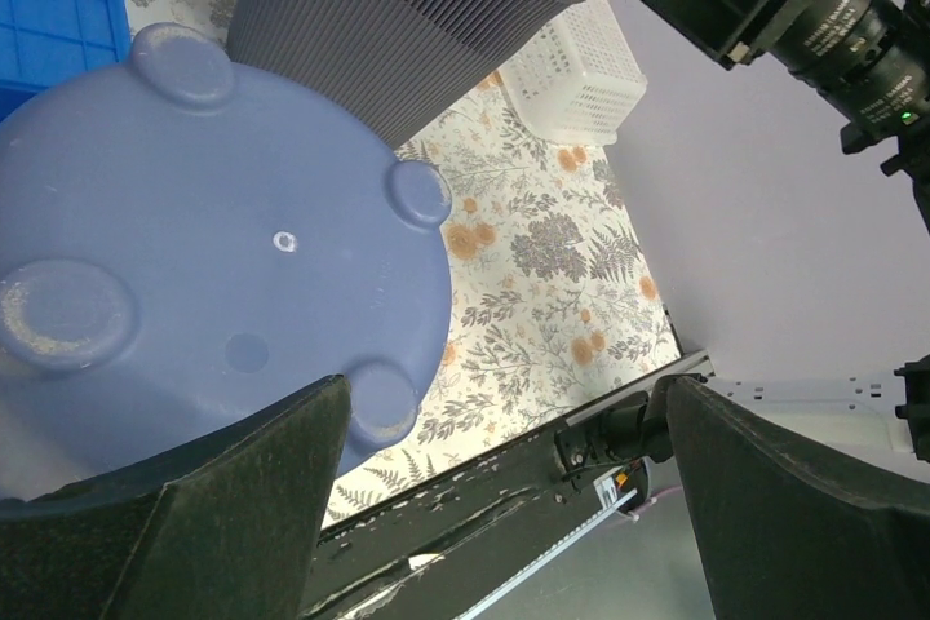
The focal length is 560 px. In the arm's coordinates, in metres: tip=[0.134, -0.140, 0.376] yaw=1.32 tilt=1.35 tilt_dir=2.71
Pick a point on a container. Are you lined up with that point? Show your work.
Container: at (208, 268)
Spot straight below the gripper: (199, 493)
Error right in the image ≈ -0.065 m
Error up in the image ≈ 0.056 m
Image right, in the arm's axes = (cos(yaw), sin(yaw)) = (cos(1.32), sin(1.32)) = (0.248, 0.969)
Image up, in the arm's axes = (-sin(yaw), cos(yaw)) = (-0.969, 0.248)
Move = error right × image right + error up × image up = -0.065 × (0.248, 0.969) + 0.056 × (-0.969, 0.248) = (-0.070, -0.049) m
Target = tip + move = (0.134, -0.140) + (-0.070, -0.049) = (0.064, -0.189) m
Distance to move = √((-0.070)² + (-0.049)²) = 0.085 m
Lined up (within 0.02 m)? 0.085 ≥ 0.02, so no
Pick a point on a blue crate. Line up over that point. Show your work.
Blue crate: at (38, 39)
Spot straight below the gripper: (199, 493)
Error right in the image ≈ -0.168 m
Error up in the image ≈ 0.262 m
Image right, in the arm's axes = (cos(yaw), sin(yaw)) = (cos(1.32), sin(1.32)) = (0.248, 0.969)
Image up, in the arm's axes = (-sin(yaw), cos(yaw)) = (-0.969, 0.248)
Move = error right × image right + error up × image up = -0.168 × (0.248, 0.969) + 0.262 × (-0.969, 0.248) = (-0.296, -0.098) m
Target = tip + move = (0.134, -0.140) + (-0.296, -0.098) = (-0.162, -0.238) m
Distance to move = √((-0.296)² + (-0.098)²) = 0.312 m
Lined up before moving (within 0.02 m)? 0.312 ≥ 0.02, so no
